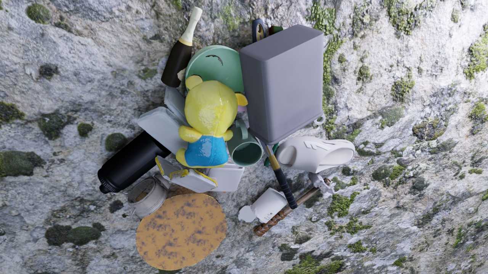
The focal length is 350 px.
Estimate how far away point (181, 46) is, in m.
0.762
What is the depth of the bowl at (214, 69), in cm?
81.8
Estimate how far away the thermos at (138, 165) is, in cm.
89.5
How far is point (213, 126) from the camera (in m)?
0.750
